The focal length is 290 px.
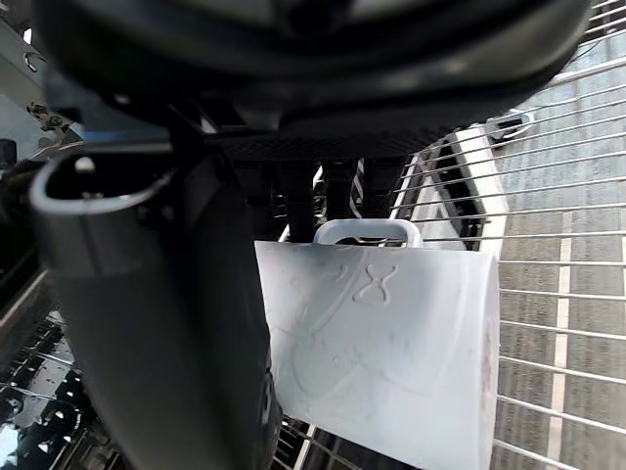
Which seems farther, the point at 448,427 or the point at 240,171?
the point at 240,171

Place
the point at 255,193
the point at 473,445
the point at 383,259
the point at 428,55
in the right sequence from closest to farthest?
the point at 428,55, the point at 473,445, the point at 383,259, the point at 255,193

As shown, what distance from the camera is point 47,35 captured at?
0.04 meters

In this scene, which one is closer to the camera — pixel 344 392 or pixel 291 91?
pixel 291 91

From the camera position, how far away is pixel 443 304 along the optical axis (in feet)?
0.25

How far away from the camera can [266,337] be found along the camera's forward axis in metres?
0.07

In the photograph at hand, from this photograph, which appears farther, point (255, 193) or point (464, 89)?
point (255, 193)

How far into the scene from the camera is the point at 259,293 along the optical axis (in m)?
0.07

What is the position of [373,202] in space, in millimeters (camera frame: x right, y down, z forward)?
(27, -18, 143)

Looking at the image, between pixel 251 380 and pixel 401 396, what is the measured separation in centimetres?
3.6

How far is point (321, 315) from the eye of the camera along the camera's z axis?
8.8 cm

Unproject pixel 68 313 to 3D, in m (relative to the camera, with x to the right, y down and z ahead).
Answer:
(-0.038, 0.011, 0.045)

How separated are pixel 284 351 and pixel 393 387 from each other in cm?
3.2

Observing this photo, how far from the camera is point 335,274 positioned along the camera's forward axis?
93 millimetres

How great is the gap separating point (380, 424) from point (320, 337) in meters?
0.03

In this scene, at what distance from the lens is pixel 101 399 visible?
0.169 ft

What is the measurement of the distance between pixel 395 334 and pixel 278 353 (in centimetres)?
3.4

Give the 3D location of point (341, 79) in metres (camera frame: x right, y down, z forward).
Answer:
(0.004, -0.025, 0.046)

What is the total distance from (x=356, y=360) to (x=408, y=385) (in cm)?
1.4

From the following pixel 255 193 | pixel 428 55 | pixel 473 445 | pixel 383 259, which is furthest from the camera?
pixel 255 193

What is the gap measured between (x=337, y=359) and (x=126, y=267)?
0.06 metres

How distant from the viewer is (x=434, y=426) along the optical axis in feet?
0.22

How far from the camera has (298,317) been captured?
9.1 centimetres
